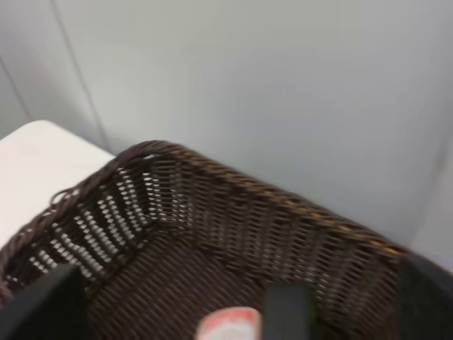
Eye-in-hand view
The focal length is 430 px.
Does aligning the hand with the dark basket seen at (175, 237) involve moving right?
No
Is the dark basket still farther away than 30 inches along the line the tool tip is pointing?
No
